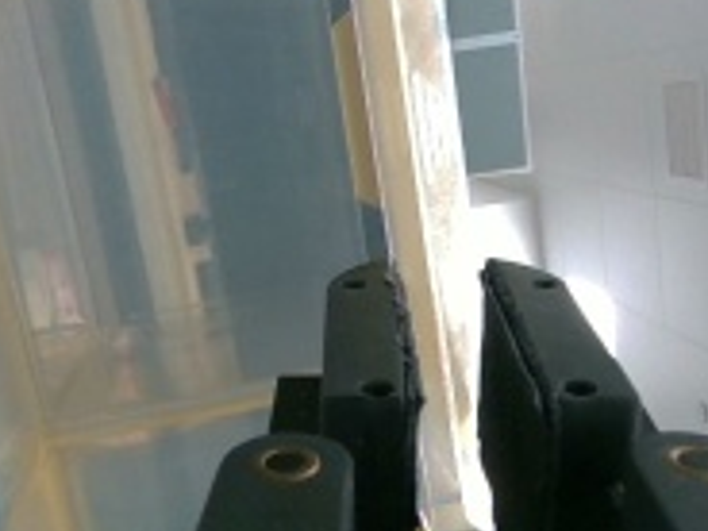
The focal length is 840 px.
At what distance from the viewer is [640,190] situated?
8.256 ft

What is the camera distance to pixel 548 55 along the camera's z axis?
260.6cm

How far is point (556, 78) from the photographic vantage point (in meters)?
2.617

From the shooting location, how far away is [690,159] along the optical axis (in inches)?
92.80

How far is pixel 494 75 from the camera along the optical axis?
96.57 inches

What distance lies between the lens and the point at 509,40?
8.045 ft

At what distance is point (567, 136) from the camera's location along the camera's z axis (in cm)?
264.0

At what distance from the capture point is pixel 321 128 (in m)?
0.172

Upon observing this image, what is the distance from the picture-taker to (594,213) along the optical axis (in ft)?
8.735
